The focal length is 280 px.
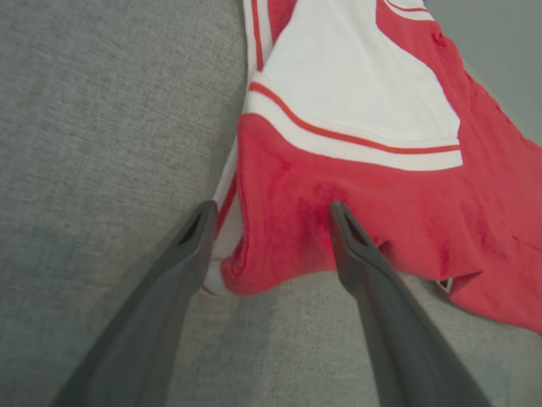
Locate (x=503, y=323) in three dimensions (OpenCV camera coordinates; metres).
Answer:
(0.187, 0.097, 0.221)

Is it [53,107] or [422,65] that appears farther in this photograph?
[422,65]

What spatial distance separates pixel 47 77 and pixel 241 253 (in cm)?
8.7

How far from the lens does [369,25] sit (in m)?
0.162

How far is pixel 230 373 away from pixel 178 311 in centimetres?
5.0

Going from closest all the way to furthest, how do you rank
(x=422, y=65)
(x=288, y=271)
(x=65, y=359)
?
(x=65, y=359), (x=288, y=271), (x=422, y=65)

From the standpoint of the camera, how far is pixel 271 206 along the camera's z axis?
4.32 inches

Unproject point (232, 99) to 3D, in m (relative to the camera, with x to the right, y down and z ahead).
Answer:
(-0.017, -0.046, 0.120)

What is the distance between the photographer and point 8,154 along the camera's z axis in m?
0.078

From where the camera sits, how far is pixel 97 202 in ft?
0.289

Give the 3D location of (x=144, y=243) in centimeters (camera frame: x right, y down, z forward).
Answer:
(-4.4, 1.4, 9.4)

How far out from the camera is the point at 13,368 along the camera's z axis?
0.074m

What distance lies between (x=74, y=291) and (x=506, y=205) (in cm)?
32.2

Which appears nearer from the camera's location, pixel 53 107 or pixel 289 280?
pixel 53 107

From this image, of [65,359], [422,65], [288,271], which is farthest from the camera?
[422,65]

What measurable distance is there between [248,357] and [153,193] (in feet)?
0.241

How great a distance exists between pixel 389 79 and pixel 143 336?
7.00 inches

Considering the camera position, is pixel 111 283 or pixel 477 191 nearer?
pixel 111 283

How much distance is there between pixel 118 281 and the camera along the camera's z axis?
0.089 metres

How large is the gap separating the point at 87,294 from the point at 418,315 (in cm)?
9.4

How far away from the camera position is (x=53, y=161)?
8.3 cm

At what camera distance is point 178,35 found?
0.111 meters

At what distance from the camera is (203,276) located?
0.087 metres
